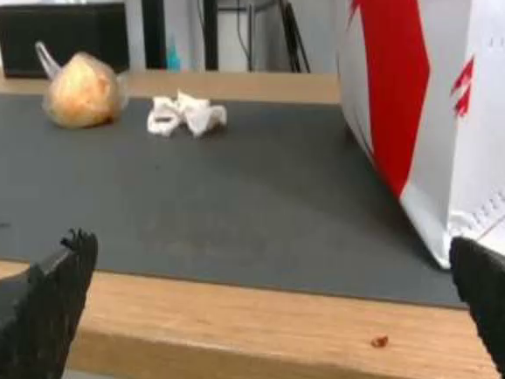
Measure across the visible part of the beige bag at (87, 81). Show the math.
Physical span: about 8.0 cm
Edges: (49, 86), (118, 78)
Apparent span = sqrt((118 - 49)^2 + (86 - 78)^2) = 69 px
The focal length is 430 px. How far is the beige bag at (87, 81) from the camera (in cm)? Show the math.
Distance = focal length * physical span / apparent span = 430 * 8.0 / 69 = 49.9 cm
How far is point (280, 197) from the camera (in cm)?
35.4
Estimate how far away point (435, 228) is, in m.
0.256
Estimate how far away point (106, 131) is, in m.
0.504
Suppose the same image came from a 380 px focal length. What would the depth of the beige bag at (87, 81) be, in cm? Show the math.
Distance = focal length * physical span / apparent span = 380 * 8.0 / 69 = 44.1 cm
